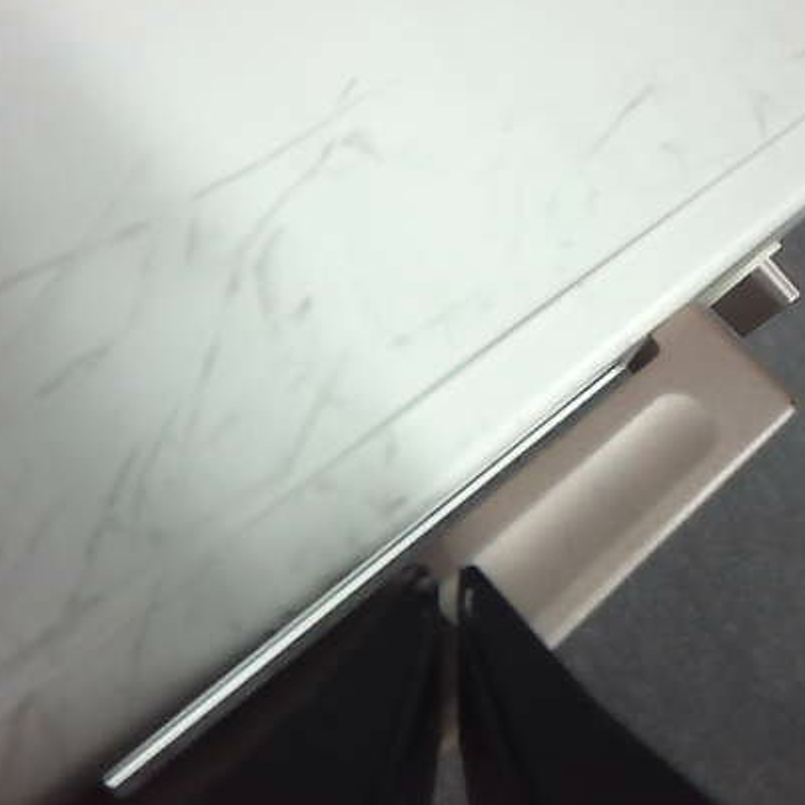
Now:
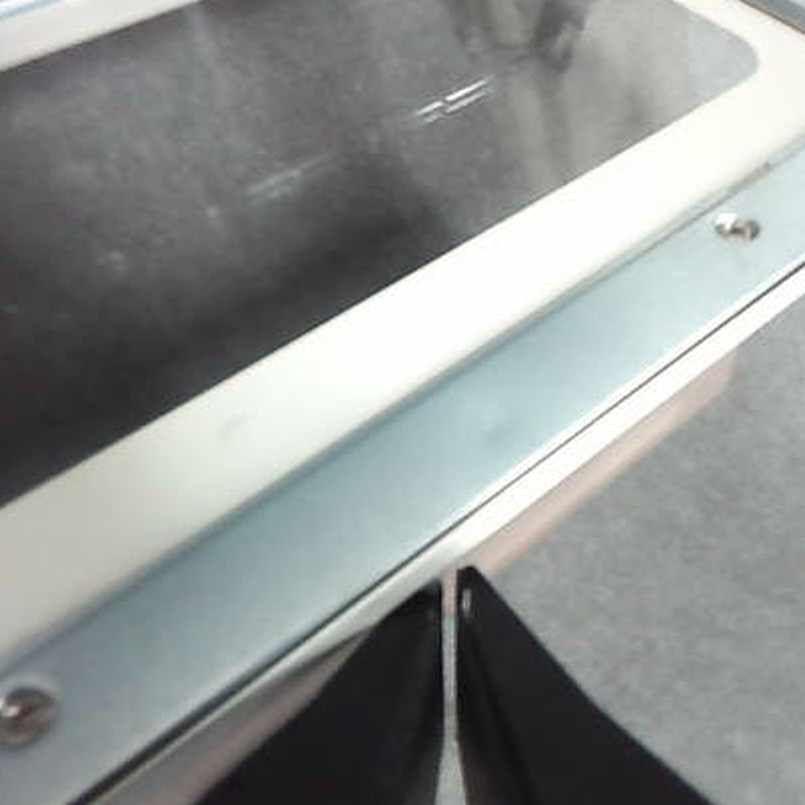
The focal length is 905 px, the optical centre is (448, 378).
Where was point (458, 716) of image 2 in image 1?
on the gripper
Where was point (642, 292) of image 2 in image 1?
out of view
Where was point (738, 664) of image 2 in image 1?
out of view
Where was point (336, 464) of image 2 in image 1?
out of view
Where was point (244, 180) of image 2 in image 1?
hidden
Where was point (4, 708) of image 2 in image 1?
out of view
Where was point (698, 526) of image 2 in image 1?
out of view
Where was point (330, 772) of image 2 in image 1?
on the gripper
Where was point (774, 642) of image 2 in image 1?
out of view
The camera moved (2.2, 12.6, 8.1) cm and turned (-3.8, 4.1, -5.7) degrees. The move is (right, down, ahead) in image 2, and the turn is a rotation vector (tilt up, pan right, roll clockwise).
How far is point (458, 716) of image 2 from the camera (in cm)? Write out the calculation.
Match in image 1: it moves with the camera, so can't triangulate
Depth by eye ≈ 10.6 cm
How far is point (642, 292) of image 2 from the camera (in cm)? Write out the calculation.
Match in image 1: out of view, so can't triangulate
Depth by eye ≈ 13.9 cm
